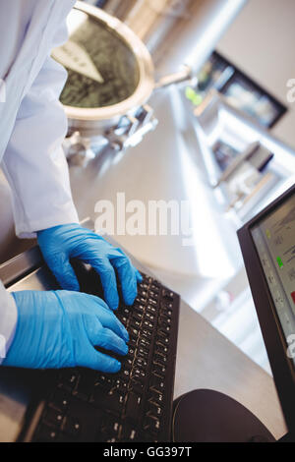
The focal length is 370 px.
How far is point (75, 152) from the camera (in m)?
0.80
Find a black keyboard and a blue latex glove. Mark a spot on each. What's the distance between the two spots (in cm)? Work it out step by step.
Black keyboard: at (125, 388), depth ≈ 46.7 cm
Blue latex glove: at (90, 255), depth ≈ 62.6 cm
Offset across the image ≈ 17.4 cm
Depth offset = 62.6 - 46.7 = 15.9 cm
Distance = √(offset across the image² + depth offset²) = √(17.4² + 15.9²) = 23.6 cm
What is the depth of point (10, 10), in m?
0.45
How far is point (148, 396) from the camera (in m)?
0.48
